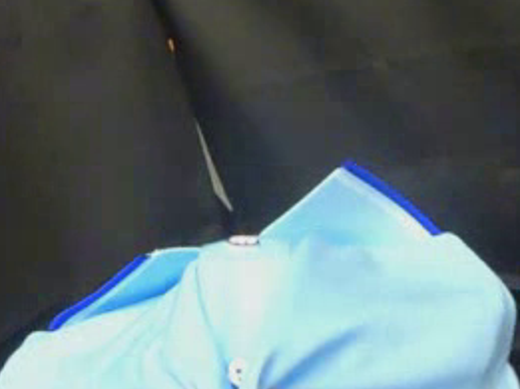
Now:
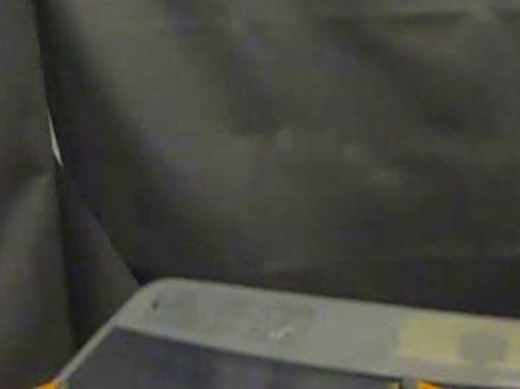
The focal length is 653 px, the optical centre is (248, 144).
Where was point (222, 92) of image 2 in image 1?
[380, 128]
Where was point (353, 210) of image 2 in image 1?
[518, 231]
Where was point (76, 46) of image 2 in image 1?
[230, 97]
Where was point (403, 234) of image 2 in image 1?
out of view
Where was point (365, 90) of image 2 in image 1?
out of view
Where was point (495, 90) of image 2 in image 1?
out of view
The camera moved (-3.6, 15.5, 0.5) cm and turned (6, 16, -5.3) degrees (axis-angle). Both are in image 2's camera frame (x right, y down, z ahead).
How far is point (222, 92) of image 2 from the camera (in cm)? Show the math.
In image 1: (380, 128)
Lens distortion: too large to triangulate
Depth by eye ≈ 88.4 cm
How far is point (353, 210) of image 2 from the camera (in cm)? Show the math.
In image 1: (518, 231)
Lens distortion: too large to triangulate
Depth by eye ≈ 92.2 cm
